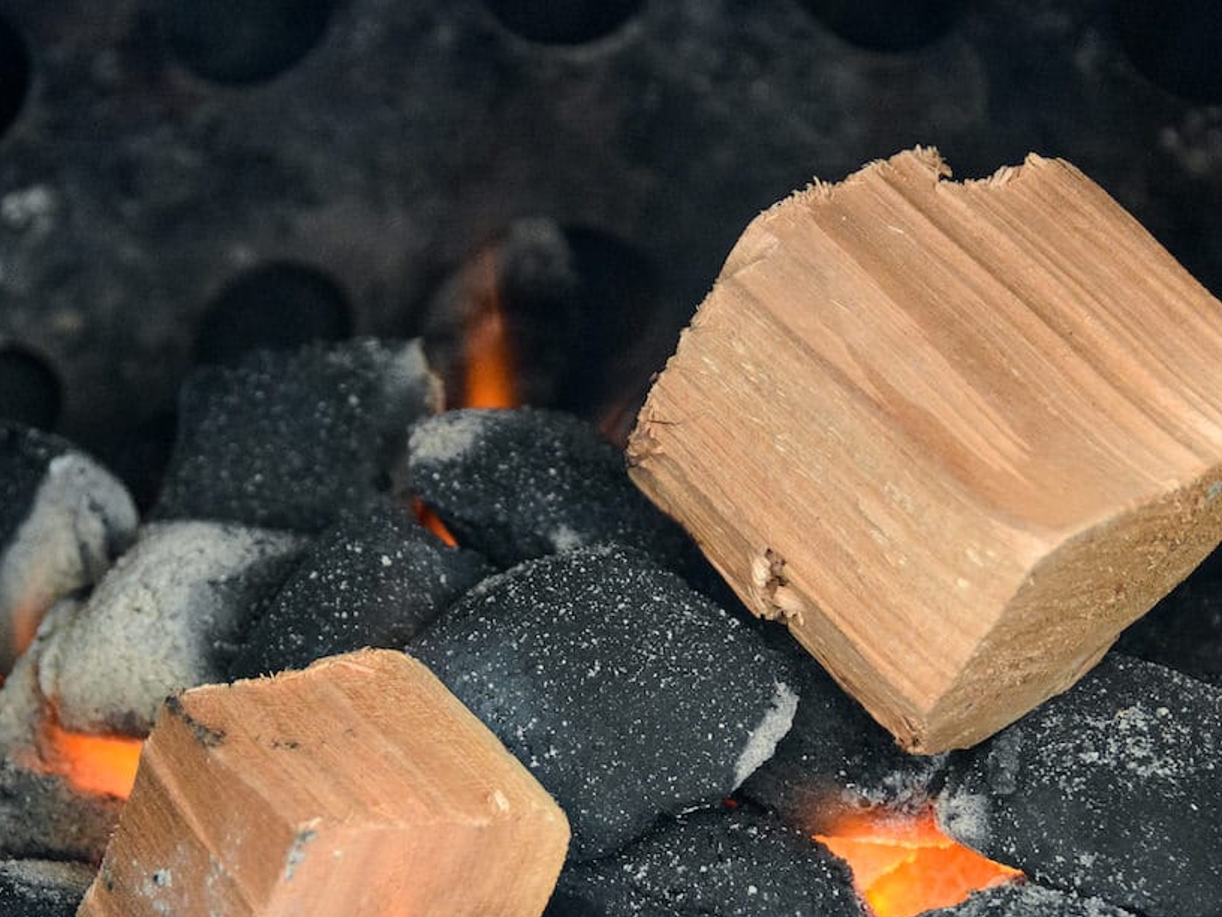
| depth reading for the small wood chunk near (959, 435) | 0.371 metres |
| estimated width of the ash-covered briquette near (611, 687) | 0.054 metres |
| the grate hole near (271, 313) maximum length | 0.030 metres |
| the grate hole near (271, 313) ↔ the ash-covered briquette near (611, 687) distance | 0.147 metres |
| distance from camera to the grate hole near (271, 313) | 0.503 metres |
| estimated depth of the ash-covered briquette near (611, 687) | 0.390 metres |
